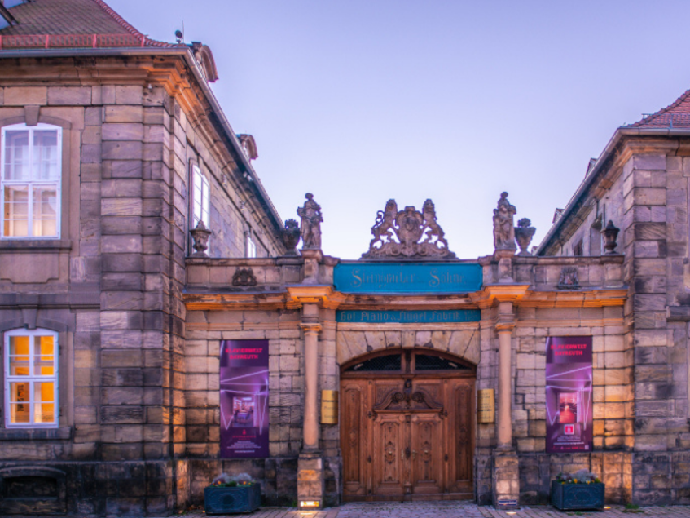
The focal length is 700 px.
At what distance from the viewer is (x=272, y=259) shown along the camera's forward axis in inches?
549

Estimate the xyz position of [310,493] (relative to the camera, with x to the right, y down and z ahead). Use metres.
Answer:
(-0.62, 4.31, 13.00)

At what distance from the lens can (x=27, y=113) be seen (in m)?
12.8

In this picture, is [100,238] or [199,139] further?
[199,139]

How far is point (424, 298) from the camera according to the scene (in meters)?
13.8

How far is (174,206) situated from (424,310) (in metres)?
5.18

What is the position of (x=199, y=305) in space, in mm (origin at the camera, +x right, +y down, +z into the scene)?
(-2802, 896, 13737)

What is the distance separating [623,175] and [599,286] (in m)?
2.38

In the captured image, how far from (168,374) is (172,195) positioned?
10.6ft

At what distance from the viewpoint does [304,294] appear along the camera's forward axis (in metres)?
13.2

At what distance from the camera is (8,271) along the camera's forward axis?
1257cm

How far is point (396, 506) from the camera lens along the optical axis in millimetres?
13296

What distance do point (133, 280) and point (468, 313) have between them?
6368 millimetres

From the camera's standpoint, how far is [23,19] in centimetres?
1455

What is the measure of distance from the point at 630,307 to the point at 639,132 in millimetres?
3309

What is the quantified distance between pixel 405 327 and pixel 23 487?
736 centimetres

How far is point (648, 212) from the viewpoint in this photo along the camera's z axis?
13.2m

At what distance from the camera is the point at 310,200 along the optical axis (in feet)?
45.8

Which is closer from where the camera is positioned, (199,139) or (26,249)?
(26,249)

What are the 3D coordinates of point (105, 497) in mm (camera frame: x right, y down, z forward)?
(-4039, 4022, 12123)
